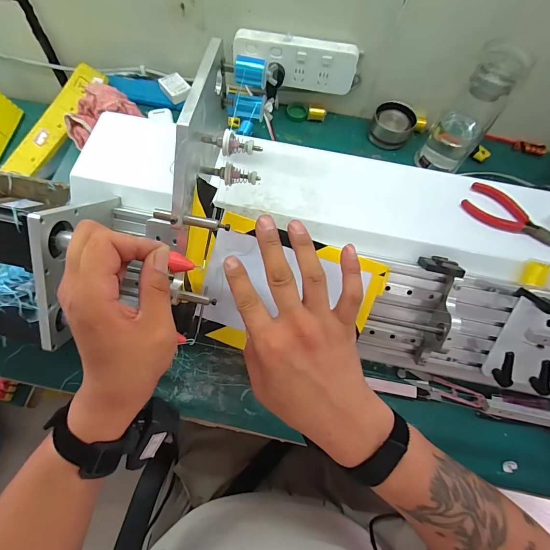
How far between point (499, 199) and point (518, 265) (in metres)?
0.09

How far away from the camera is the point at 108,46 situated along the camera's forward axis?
65.1 cm

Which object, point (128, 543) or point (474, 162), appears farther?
point (474, 162)

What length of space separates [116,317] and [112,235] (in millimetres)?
60

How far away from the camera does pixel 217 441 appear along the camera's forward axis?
503 millimetres

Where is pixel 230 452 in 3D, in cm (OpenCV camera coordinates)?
(-7.1, 28.0, 50.0)

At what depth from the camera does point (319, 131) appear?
652mm

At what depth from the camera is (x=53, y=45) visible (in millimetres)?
663

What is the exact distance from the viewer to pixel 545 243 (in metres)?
0.41

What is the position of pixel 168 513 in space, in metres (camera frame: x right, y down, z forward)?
(-0.166, 0.372, 0.485)

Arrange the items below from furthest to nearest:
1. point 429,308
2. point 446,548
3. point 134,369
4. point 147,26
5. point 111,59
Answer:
1. point 111,59
2. point 147,26
3. point 429,308
4. point 446,548
5. point 134,369

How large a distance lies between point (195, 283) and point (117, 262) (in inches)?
5.34

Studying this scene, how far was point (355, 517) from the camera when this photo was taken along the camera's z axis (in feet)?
1.59

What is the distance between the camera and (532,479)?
424 mm

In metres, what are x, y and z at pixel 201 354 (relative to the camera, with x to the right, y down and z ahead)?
(-0.104, 0.112, 0.448)

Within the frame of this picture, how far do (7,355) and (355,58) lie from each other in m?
0.69

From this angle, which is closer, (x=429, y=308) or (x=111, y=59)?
(x=429, y=308)

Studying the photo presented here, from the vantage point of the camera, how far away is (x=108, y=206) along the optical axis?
1.258ft

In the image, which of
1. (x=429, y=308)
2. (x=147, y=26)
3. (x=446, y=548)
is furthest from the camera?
(x=147, y=26)

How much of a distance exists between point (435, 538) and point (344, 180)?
0.39 meters

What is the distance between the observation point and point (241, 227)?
1.202 feet

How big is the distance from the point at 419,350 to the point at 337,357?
18.4 centimetres
